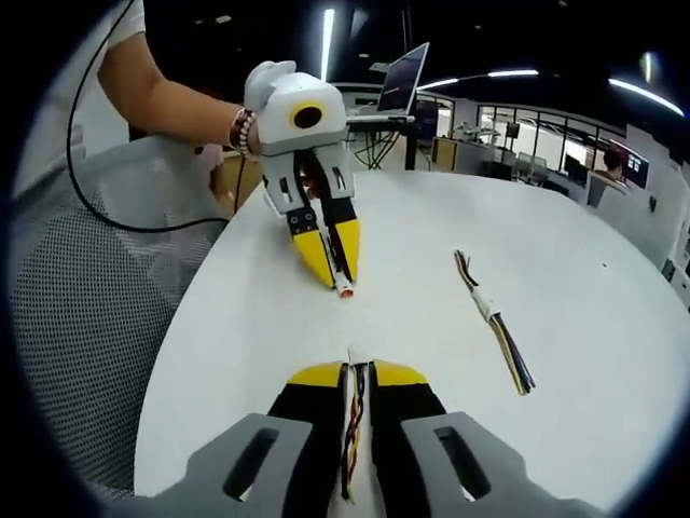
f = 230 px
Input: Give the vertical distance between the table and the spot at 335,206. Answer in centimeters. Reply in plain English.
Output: Its height is 5.4 cm.
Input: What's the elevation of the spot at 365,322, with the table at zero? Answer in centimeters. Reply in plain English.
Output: Its height is 0.0 cm.
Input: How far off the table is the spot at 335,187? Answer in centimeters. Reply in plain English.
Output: It's 6.7 cm up.
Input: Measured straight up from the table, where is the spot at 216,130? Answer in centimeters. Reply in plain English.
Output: It's 13.6 cm up.
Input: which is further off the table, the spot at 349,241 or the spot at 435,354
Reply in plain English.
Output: It's the spot at 349,241.
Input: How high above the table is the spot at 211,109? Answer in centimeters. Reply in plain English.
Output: It's 17.0 cm up.
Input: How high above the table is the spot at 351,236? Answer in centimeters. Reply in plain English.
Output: It's 3.4 cm up.
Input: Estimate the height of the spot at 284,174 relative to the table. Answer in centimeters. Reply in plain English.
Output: It's 8.1 cm up.
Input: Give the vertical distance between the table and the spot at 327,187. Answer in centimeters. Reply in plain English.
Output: It's 6.7 cm up.
